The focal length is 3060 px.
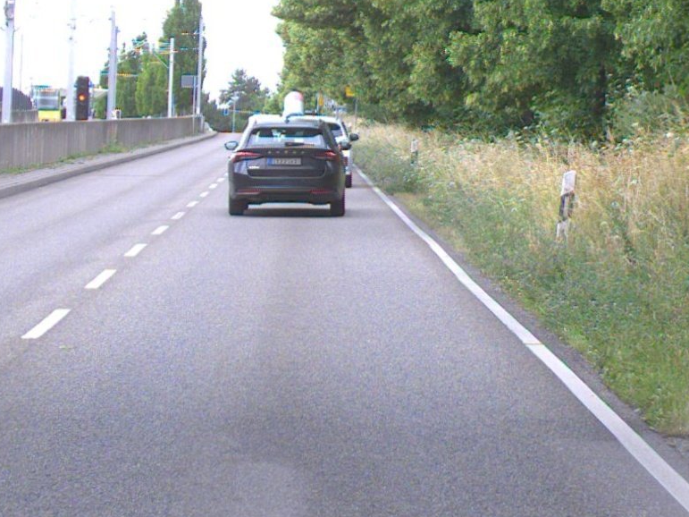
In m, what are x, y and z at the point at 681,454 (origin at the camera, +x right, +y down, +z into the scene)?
(1.55, 0.89, 14.10)

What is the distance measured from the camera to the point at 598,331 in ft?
67.1

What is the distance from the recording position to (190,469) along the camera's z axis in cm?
1335

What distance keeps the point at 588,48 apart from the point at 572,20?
59cm

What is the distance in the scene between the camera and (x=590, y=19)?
128 feet

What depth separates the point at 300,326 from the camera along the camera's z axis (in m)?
22.2

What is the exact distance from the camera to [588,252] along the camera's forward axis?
2482 centimetres

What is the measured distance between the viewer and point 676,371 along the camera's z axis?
1838 cm

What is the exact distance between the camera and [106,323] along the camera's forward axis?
2222 cm

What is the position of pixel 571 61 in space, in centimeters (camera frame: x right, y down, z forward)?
(294, -254, 3961)

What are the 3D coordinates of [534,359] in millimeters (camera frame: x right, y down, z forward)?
(1210, 633, 19507)

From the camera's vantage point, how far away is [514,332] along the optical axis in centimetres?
2183

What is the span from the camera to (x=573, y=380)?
1804 cm
